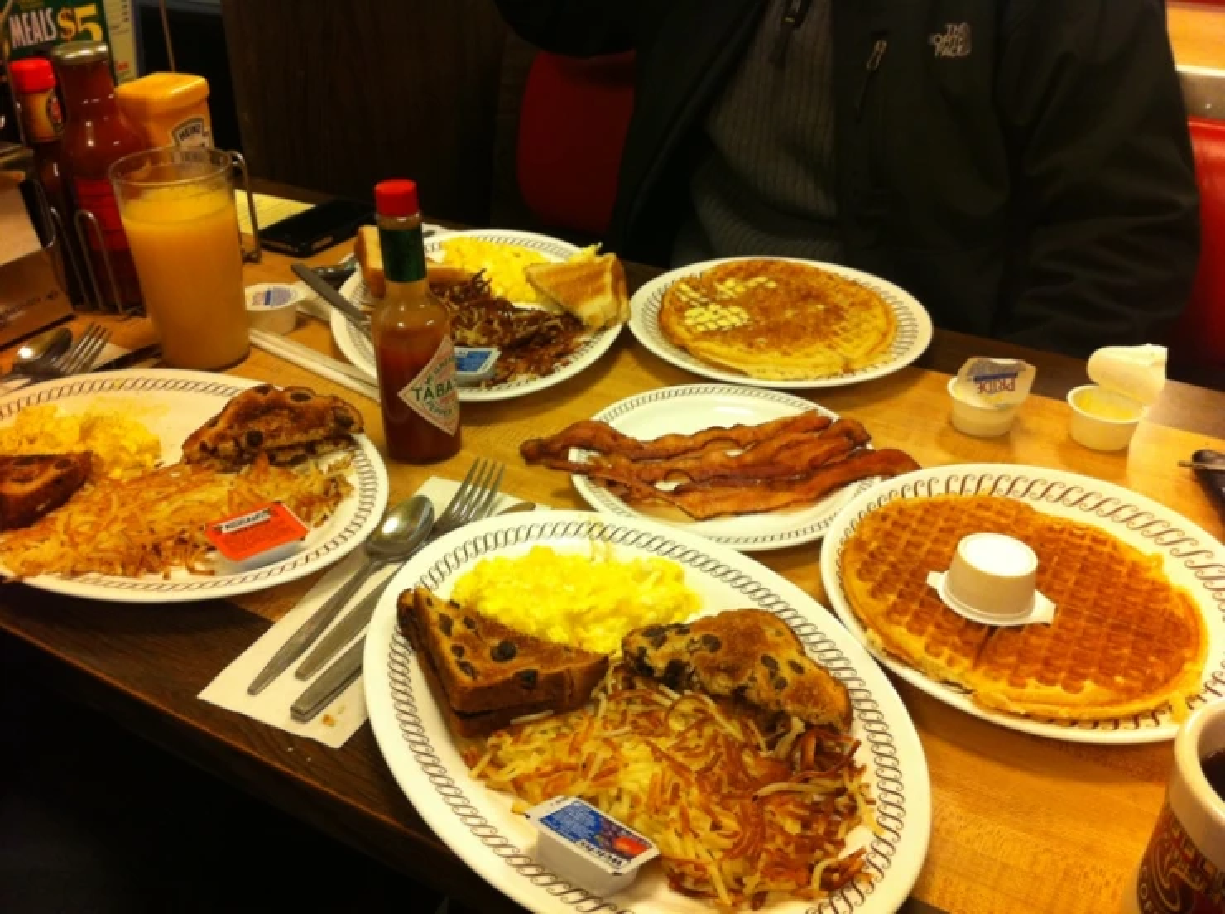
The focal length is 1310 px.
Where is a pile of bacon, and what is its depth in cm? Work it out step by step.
Position in the image: (722, 462)
Edge pixels: (530, 462), (914, 462)
Size in pixels = 914 - 530 = 384 px
Real size: about 21.6 cm
Distance from the camera = focal length * real size / size in pixels = 1310 * 21.6 / 384 = 73.7 cm
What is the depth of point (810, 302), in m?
0.93
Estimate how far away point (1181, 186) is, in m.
1.02
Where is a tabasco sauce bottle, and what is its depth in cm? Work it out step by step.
Position in the image: (411, 338)
Edge pixels: (394, 182), (427, 461)
Size in pixels = sqrt((427 - 394)^2 + (461 - 182)^2) = 281 px
Real size: about 15.0 cm
Distance from the camera = focal length * real size / size in pixels = 1310 * 15.0 / 281 = 69.9 cm
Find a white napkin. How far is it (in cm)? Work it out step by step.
Position in the image: (285, 630)
Edge pixels: (255, 719), (457, 484)
Size in pixels = sqrt((457 - 255)^2 + (719 - 484)^2) = 310 px
Real size: about 14.0 cm
Distance from the camera = focal length * real size / size in pixels = 1310 * 14.0 / 310 = 59.2 cm
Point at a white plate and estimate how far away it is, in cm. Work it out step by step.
Position in the image: (699, 418)
Edge pixels: (603, 411), (835, 514)
Size in pixels = sqrt((835 - 603)^2 + (514 - 411)^2) = 254 px
Real size: about 15.4 cm
Distance from the camera = focal length * real size / size in pixels = 1310 * 15.4 / 254 = 79.4 cm
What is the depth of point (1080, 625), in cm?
63.0
